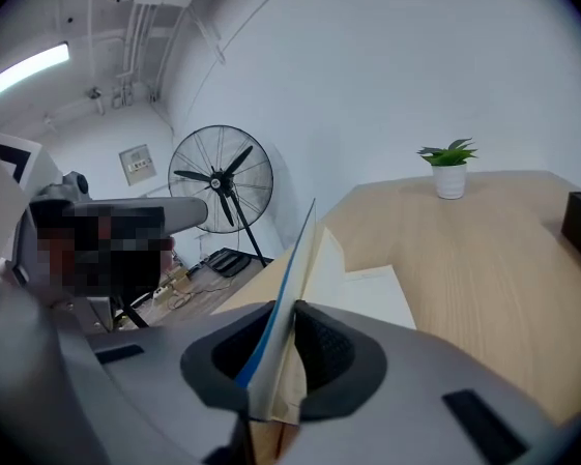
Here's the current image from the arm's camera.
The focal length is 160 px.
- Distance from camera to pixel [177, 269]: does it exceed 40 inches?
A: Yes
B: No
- A
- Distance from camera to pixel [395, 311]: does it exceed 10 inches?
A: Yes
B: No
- B
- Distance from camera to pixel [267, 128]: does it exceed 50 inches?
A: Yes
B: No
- B
